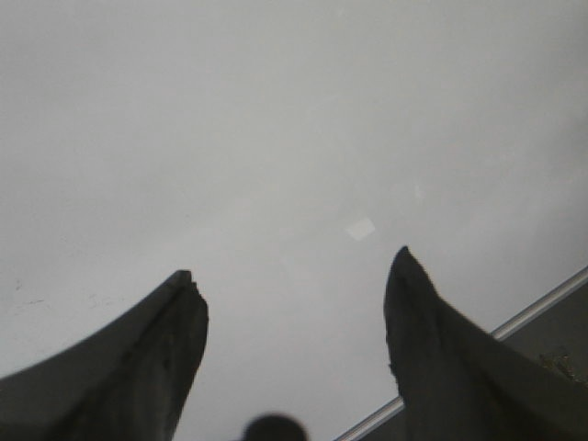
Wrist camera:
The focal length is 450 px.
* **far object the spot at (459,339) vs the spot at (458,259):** The spot at (458,259)
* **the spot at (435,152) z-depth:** 331 millimetres
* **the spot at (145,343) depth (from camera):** 85 millimetres
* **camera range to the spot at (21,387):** 66 millimetres
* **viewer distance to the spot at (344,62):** 281 millimetres
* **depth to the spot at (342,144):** 302 millimetres
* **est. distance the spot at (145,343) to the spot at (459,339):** 58 millimetres
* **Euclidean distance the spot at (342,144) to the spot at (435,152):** 77 millimetres
